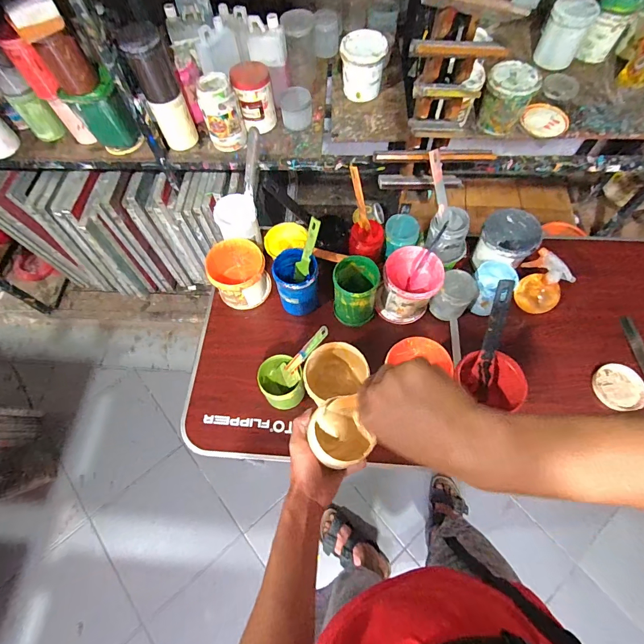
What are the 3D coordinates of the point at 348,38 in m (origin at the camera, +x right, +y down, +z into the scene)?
(0.073, -0.780, 1.004)

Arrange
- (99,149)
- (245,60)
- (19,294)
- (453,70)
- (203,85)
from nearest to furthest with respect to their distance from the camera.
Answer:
(453,70)
(203,85)
(245,60)
(99,149)
(19,294)

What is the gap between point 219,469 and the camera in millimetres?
1412

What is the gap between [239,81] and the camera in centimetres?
92.9

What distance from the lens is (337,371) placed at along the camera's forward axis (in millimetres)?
802

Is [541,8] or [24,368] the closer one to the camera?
[541,8]

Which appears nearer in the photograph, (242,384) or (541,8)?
(242,384)

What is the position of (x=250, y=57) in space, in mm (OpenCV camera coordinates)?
(-191, -701, 964)

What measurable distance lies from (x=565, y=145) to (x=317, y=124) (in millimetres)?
1243

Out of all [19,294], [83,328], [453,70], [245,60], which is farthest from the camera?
[83,328]

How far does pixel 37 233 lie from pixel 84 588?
4.025ft

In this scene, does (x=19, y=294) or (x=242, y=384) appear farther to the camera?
(x=19, y=294)

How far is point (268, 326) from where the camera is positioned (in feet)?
2.95

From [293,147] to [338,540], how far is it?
1261 millimetres

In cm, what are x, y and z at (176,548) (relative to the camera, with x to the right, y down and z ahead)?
(-51.7, 80.2, 129.0)

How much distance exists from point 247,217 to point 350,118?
0.47m

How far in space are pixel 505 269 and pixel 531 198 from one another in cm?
116.3

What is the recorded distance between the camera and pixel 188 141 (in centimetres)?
102.3

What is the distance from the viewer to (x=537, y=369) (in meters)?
0.82

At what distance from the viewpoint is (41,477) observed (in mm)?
1390

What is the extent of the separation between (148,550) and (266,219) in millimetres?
1282

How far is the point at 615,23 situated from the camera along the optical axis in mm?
1006

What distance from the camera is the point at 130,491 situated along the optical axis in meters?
1.37
